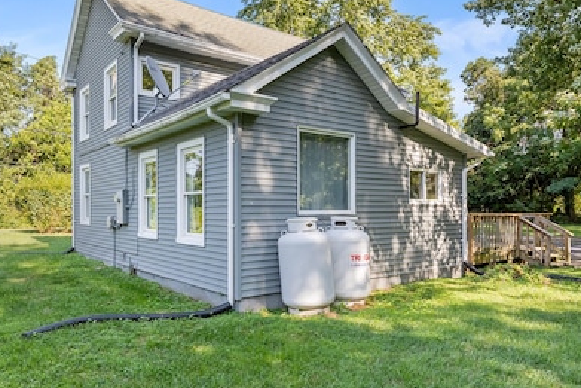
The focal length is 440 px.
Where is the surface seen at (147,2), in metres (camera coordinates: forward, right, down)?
(10.51, -3.60, -4.81)

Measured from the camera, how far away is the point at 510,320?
5.82 metres

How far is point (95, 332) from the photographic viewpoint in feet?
15.4

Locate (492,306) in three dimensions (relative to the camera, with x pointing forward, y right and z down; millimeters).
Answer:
(6578, 2811, 1594)

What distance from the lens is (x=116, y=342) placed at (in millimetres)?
4395

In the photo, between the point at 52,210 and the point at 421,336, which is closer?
the point at 421,336

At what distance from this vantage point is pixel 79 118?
38.8 feet

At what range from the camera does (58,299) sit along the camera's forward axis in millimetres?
6252

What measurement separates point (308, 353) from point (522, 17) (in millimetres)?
14348

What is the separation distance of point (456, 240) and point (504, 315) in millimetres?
3571

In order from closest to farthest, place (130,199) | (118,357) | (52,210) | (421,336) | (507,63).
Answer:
(118,357) < (421,336) < (130,199) < (507,63) < (52,210)

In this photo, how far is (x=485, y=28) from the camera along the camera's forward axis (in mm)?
16239

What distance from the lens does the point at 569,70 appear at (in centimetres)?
1281

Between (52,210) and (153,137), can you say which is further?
(52,210)

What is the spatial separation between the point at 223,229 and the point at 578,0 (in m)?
11.2

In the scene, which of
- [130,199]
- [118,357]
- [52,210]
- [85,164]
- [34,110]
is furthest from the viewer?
[34,110]

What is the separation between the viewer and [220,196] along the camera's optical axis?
6061 millimetres

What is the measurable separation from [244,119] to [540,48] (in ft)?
35.0

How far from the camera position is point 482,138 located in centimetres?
2614

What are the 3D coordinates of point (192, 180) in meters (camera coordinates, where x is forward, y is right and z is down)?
(6.91, -1.61, -0.22)

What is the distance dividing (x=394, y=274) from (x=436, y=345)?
11.2 ft

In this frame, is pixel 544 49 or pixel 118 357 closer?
pixel 118 357

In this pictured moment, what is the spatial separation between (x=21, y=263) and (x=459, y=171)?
989 cm
